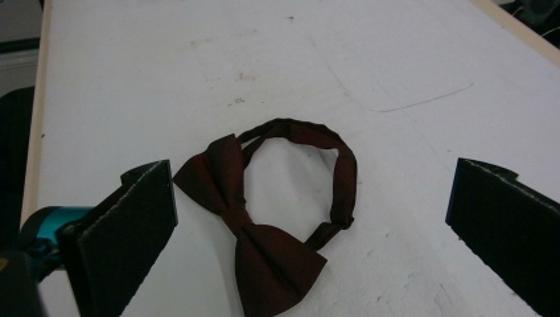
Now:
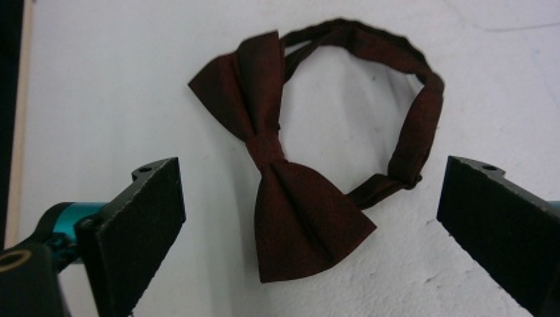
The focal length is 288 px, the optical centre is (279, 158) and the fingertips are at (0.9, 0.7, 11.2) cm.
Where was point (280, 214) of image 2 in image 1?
[254, 264]
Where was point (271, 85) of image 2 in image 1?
[235, 171]
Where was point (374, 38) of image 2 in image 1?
[303, 129]
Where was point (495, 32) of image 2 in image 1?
[385, 112]
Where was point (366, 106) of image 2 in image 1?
[307, 175]
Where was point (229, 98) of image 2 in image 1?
[204, 185]
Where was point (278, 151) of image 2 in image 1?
[246, 217]
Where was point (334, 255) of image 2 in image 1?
[301, 290]
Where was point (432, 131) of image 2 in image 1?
[353, 184]
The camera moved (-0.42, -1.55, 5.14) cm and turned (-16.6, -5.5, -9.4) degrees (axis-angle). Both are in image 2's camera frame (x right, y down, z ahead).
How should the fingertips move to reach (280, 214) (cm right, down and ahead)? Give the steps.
Match in image 1: (254, 264)
Lens distortion: small
With the camera's turn undone = (254, 264) rotated by (16.6, 5.5, 9.4) degrees = (273, 173)
Parallax in y = 173 - 214 = -41 px
Pixels from centre = 173 - 158 = 15 px
Depth = (focal length * move down - pixels from centre * move ahead) / parallax = (288 * (-1.55) - 15 * 5.14) / (-41) = (-446.4 - 77.1) / (-41) = -523.5 / (-41) = 12.8 cm
Right of the camera = (x - centre x) * depth / focal length = (280 - 279) * 12.8 / 288 = 0.0 cm
Down from the camera = (y - centre y) * depth / focal length = (214 - 158) * 12.8 / 288 = 2.5 cm
From the fingertips = (right, down, depth) - fingertips = (0.0, 2.5, 12.8) - (0.9, 0.7, 11.2) = (-0.9, 1.8, 1.6) cm
Between the fingers? no
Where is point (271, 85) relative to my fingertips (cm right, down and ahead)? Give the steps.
Match in image 1: (235, 171)
Lens distortion: small
With the camera's turn undone = (235, 171) rotated by (16.6, 5.5, 9.4) degrees = (267, 81)
Parallax in x = 267 - 271 = -4 px, too small to triangulate
Depth by eye ~ 14.7 cm
Right of the camera = (x - centre x) * depth / focal length = (271 - 279) * 14.7 / 288 = -0.4 cm
Down from the camera = (y - centre y) * depth / focal length = (85 - 158) * 14.7 / 288 = -3.7 cm
From the fingertips = (right, down, depth) - fingertips = (-0.4, -3.7, 14.7) - (0.9, 0.7, 11.2) = (-1.3, -4.4, 3.5) cm
Between the fingers? no
